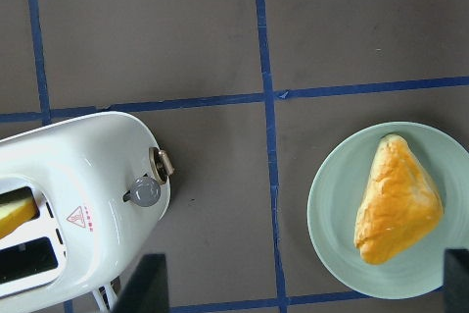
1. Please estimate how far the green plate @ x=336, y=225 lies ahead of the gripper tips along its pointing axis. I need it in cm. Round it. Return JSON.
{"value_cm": 35}
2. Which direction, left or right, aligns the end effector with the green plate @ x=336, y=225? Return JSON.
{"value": "right"}
